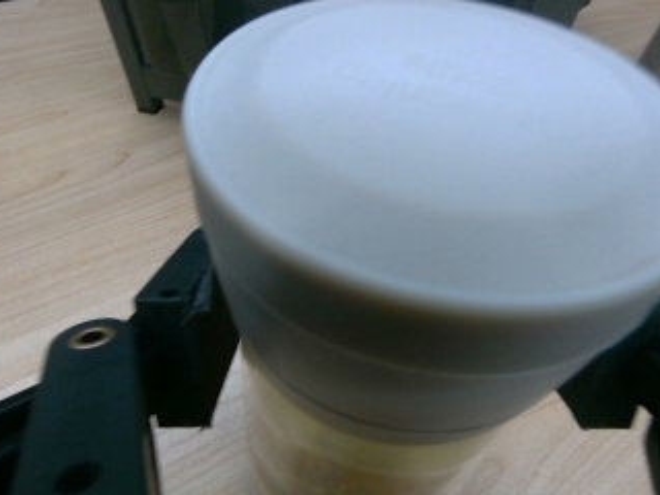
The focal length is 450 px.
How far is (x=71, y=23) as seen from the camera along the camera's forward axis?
1.116ft

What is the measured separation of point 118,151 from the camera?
0.824ft

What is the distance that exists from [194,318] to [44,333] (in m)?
0.138

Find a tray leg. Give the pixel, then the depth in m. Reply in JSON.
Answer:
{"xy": [135, 52], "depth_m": 0.239}

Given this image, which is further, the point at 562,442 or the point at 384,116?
the point at 562,442

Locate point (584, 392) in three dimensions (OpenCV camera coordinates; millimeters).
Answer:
(46, 26, 80)

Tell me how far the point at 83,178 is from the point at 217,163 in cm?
21.5

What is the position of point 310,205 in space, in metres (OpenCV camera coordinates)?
(-0.002, -0.005, 0.053)

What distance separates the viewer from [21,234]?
0.690 feet

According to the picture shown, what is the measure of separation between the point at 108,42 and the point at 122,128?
0.351ft

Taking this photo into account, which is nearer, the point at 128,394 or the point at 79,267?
the point at 128,394

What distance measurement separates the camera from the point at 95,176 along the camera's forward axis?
0.238 meters

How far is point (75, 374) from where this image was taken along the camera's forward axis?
0.062 m

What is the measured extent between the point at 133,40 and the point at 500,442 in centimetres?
25.4

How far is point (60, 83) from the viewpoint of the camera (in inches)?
11.36

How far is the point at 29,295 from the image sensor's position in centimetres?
19.0

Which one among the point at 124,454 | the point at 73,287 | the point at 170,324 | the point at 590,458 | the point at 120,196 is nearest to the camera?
the point at 124,454

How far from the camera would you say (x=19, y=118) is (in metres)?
0.264
